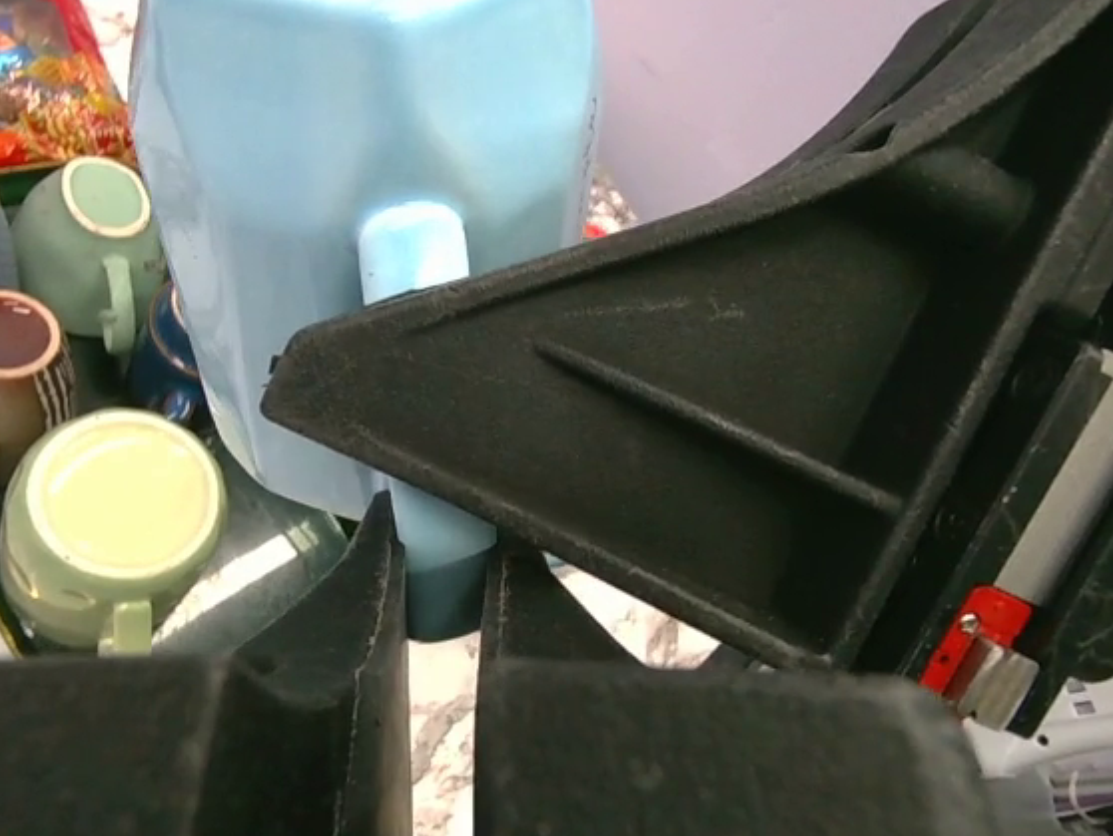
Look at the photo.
The pale green mug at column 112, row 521 narrower than 0.05 meters? No
which direction does the pale green mug have to move sideways to be centered in the pic? Right
